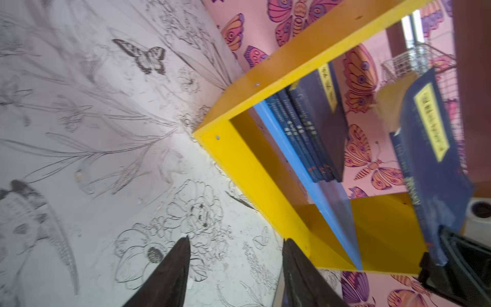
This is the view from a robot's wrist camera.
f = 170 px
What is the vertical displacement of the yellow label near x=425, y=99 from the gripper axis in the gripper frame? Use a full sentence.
Looking through the wrist camera, the vertical separation between the gripper's forward line and the yellow label near x=425, y=99 is 4.6 cm up.
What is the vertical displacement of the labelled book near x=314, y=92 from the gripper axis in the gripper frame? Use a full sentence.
Looking through the wrist camera, the vertical separation between the gripper's forward line and the labelled book near x=314, y=92 is 4.4 cm up.
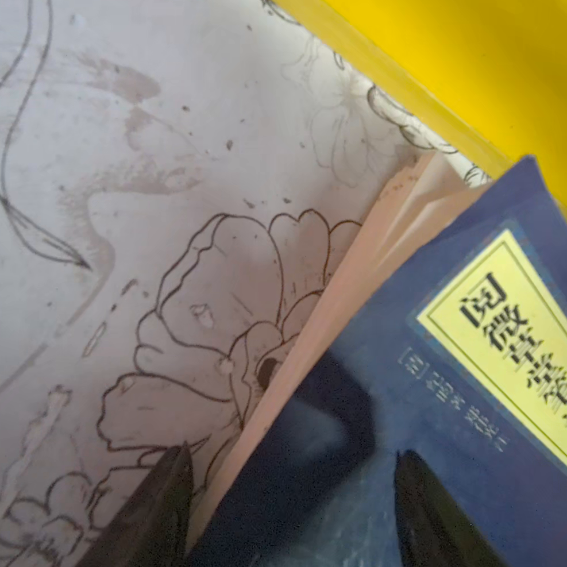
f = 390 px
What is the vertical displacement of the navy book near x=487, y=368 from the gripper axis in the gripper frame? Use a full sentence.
Looking through the wrist camera, the vertical separation between the gripper's forward line and the navy book near x=487, y=368 is 0.6 cm up.
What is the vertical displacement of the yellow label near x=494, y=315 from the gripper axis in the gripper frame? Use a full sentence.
Looking through the wrist camera, the vertical separation between the gripper's forward line and the yellow label near x=494, y=315 is 2.1 cm up.
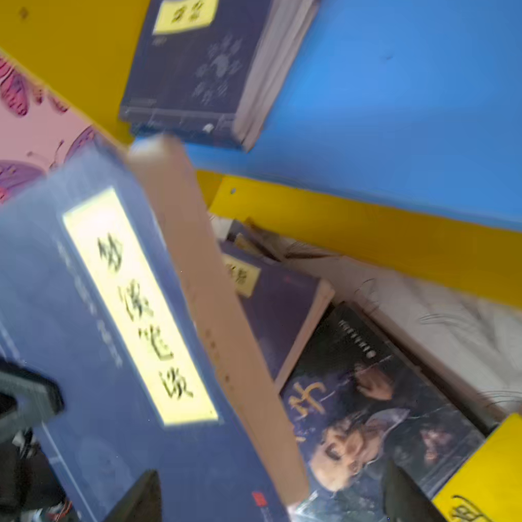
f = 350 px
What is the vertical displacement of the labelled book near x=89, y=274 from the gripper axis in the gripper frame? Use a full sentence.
Looking through the wrist camera, the vertical separation between the gripper's forward line and the labelled book near x=89, y=274 is 3.1 cm up.
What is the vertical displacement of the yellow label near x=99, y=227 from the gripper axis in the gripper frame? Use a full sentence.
Looking through the wrist camera, the vertical separation between the gripper's forward line and the yellow label near x=99, y=227 is 4.9 cm up.
